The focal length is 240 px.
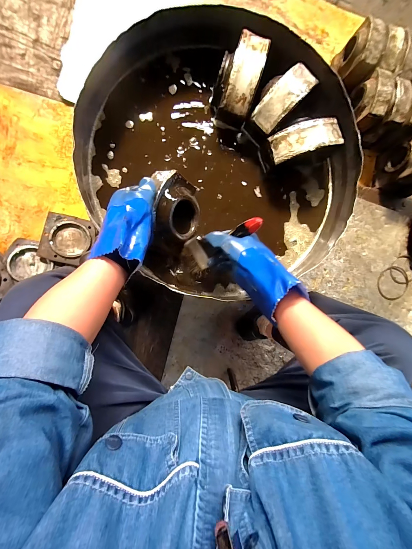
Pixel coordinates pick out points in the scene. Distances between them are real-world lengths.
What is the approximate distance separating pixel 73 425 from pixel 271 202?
1.783 feet

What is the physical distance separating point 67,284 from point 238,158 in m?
0.45

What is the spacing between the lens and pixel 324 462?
0.20 meters

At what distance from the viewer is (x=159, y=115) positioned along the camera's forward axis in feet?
1.72

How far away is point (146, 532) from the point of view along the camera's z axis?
0.18m

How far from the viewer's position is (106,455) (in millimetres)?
218

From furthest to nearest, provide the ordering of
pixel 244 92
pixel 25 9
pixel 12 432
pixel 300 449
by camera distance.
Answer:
pixel 25 9
pixel 244 92
pixel 300 449
pixel 12 432

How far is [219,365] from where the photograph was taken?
85.7 cm

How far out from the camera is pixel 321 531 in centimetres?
16.8

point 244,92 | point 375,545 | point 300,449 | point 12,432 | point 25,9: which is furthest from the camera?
point 25,9

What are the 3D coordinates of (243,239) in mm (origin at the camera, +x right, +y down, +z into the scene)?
(68, -65, 437)

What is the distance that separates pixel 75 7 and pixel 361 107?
3.421 feet

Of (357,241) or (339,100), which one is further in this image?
(357,241)

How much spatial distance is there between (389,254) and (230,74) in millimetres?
884

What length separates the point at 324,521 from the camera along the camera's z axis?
17.0cm

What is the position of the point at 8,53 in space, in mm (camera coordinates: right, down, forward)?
(-659, -737, 783)

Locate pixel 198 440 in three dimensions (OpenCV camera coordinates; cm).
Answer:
(-0.8, 16.6, 23.9)

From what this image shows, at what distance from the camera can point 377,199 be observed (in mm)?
911

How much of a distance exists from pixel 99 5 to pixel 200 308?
3.687ft

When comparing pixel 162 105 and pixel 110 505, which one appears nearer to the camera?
pixel 110 505

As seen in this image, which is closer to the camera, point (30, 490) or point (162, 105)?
point (30, 490)

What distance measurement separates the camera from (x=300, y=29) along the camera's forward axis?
3.052 ft

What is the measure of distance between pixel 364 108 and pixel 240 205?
0.66 meters
